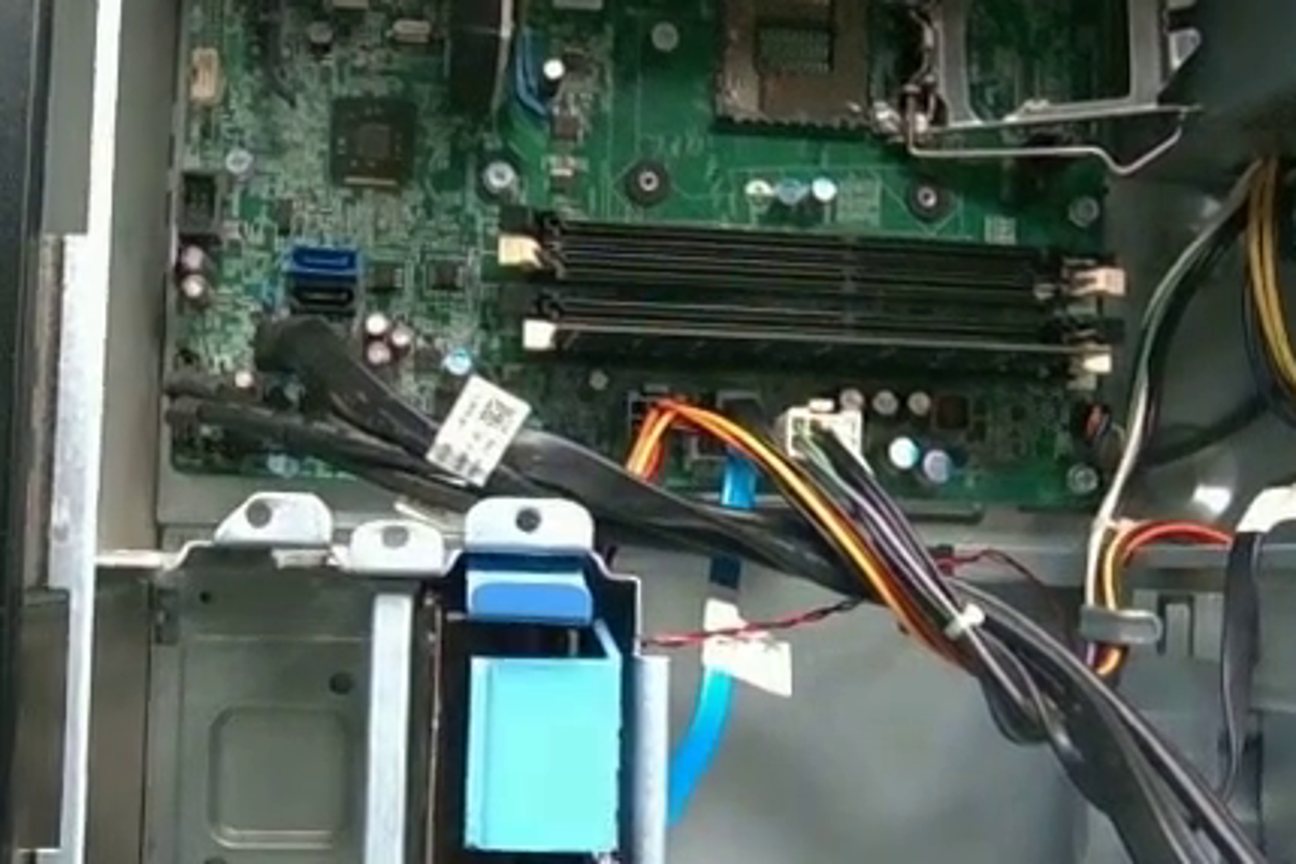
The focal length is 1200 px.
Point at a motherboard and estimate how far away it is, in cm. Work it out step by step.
Position in the image: (617, 83)
Edge pixels: (178, 88), (1111, 137)
Span in pixels = √((1111 − 178)² + (137 − 88)²) = 934 px
True span ≈ 24.1 cm
Distance from the camera = focal length × true span ÷ span in pixels = 1200 × 24.1 ÷ 934 = 31.0 cm
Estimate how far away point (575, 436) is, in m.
0.310
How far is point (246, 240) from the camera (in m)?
0.307
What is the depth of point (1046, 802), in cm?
33.4
